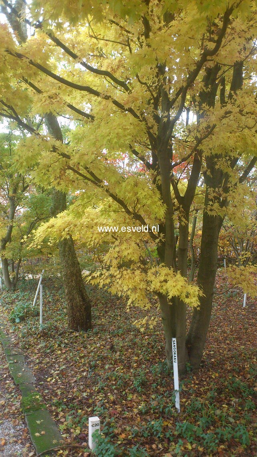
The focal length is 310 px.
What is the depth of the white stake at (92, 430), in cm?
290.4
